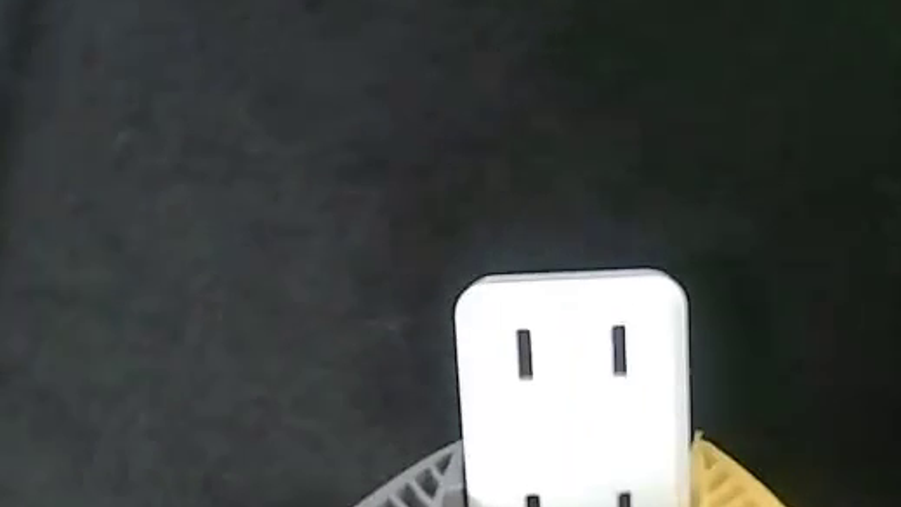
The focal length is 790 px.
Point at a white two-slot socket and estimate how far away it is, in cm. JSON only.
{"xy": [573, 358], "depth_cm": 10.7}
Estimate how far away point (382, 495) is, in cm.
11.1
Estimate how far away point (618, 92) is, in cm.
11.4
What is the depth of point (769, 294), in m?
0.116
